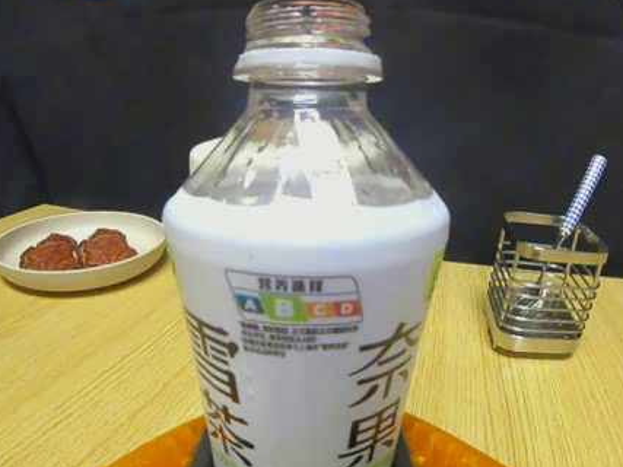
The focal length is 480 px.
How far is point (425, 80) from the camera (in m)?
0.470
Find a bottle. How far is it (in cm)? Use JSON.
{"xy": [302, 216], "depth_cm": 7.6}
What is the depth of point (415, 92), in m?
0.477
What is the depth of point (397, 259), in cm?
7.9
